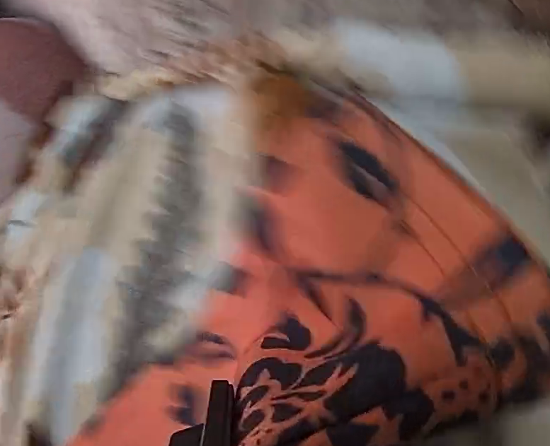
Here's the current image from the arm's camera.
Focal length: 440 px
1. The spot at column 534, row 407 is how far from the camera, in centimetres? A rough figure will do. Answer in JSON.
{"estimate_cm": 10}
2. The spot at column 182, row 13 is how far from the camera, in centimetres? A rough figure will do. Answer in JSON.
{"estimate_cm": 28}
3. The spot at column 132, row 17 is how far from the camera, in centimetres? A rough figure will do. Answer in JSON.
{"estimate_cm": 31}
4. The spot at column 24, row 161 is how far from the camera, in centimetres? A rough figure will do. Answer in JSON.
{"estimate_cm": 42}
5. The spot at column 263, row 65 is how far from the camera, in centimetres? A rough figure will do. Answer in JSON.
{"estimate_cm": 24}
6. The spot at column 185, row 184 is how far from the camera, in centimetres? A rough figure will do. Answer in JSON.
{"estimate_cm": 28}
